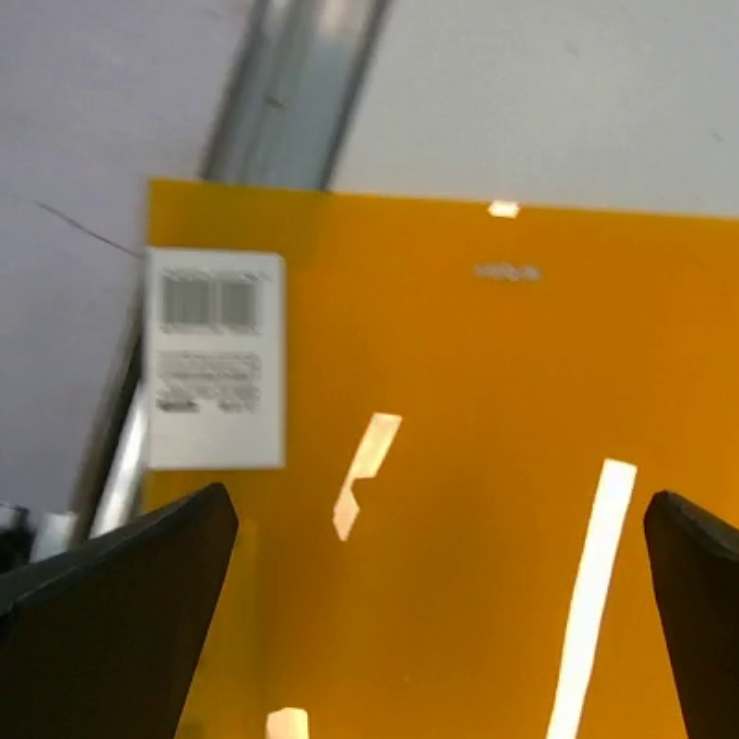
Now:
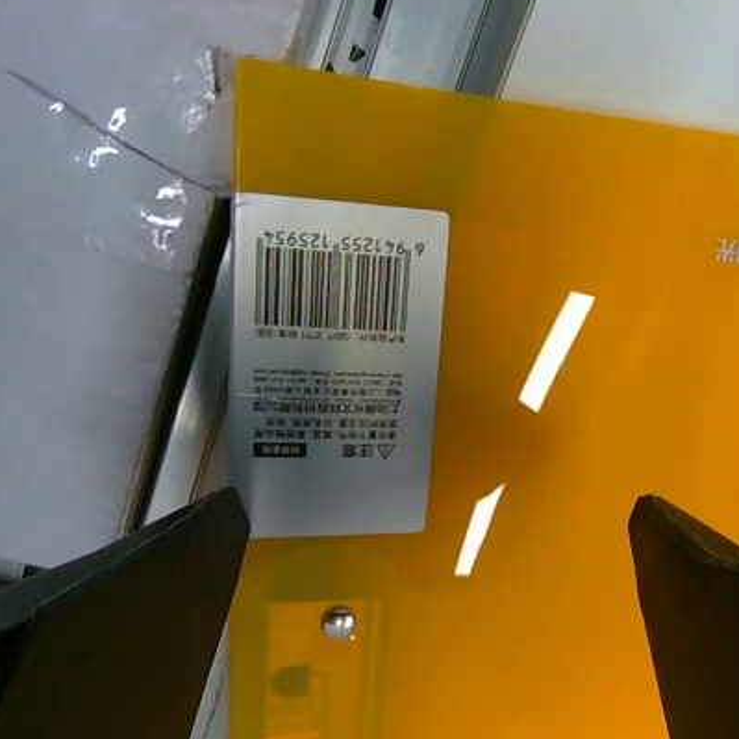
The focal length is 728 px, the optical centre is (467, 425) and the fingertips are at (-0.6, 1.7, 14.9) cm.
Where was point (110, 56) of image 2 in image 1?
[83, 185]
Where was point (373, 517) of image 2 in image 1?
[245, 454]
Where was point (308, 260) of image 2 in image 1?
[192, 285]
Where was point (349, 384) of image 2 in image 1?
[224, 363]
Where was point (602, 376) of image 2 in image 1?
[402, 359]
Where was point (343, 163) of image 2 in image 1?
[213, 228]
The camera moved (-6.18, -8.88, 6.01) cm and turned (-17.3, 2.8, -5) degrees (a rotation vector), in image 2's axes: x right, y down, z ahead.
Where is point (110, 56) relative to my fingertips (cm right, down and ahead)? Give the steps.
Match in image 1: (83, 185)
Lens distortion: small
Without the rotation = (83, 185) rotated by (17.3, -2.8, 5) degrees = (0, -153)
Disparity in y = -153 − 56 = -209 px
Pixels from centre = -153 − 425 = -578 px
Depth = (focal length × move down − pixels from centre × move ahead) / disparity = (728 × (-8.88) − (-578) × 6.01) / (-209) = (-6464.64 − (-3473.78)) / (-209) = -2990.86 / (-209) = 14.3 cm
Right of the camera ≈ -7.1 cm
Down from the camera ≈ -7.4 cm
Offset = (right, down, depth) − fingertips = (-7.1, -7.4, 14.3) − (-0.6, 1.7, 14.9) = (-6.5, -9.1, -0.6) cm
Between the fingers? no
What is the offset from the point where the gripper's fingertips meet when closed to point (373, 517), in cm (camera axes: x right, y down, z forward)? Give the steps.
Match in image 1: (245, 454)
Lens distortion: small
Without the rotation = (245, 454) rotated by (17.3, -2.8, 5) degrees = (204, 206)
Disparity in y = 206 − 517 = -311 px
Pixels from centre = 206 − 425 = -219 px
Depth = (focal length × move down − pixels from centre × move ahead) / disparity = (728 × (-8.88) − (-219) × 6.01) / (-311) = (-6464.64 − (-1316.19)) / (-311) = -5148.45 / (-311) = 16.6 cm
Right of the camera = (x − centre x) × depth / focal length = (373 − 467) × 16.6 / 728 = -2.1 cm
Down from the camera = (y − centre y) × depth / focal length = (517 − 425) × 16.6 / 728 = 2.1 cm
Offset = (right, down, depth) − fingertips = (-2.1, 2.1, 16.6) − (-0.6, 1.7, 14.9) = (-1.5, 0.4, 1.7) cm
Between the fingers? maybe
